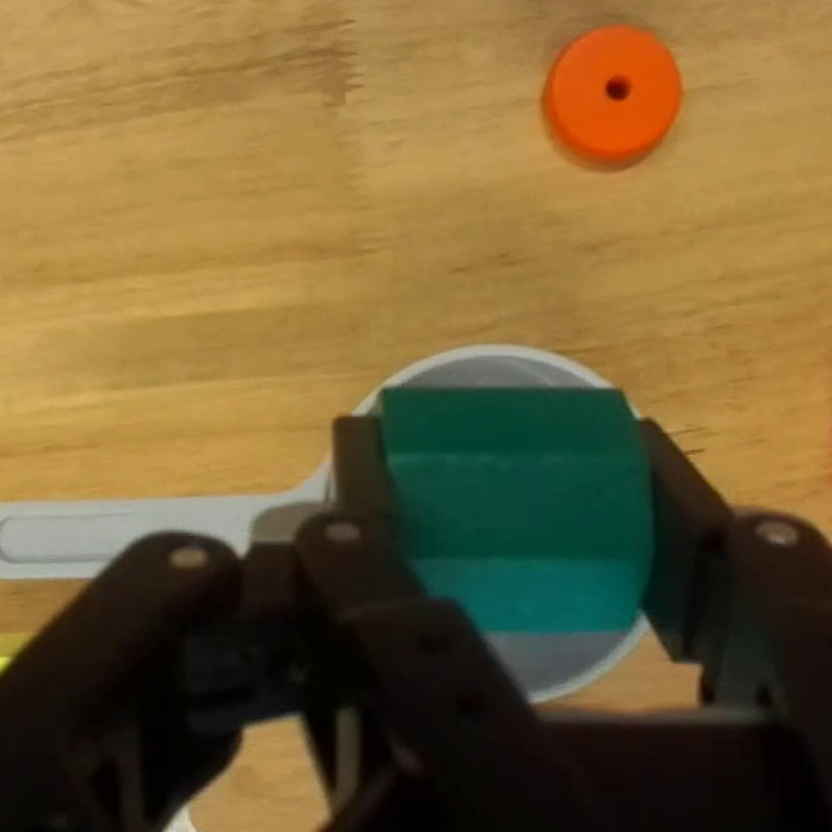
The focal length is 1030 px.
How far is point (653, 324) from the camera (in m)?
0.301
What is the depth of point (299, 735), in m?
0.307
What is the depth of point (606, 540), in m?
0.149
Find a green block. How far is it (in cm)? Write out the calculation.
Position in the image: (518, 460)
Edges: (515, 389), (515, 630)
Size in pixels = 630 - 389 = 241 px
Physical size ≈ 3.8 cm
Distance = focal length × physical size / size in pixels = 1030 × 3.8 / 241 = 16.2 cm
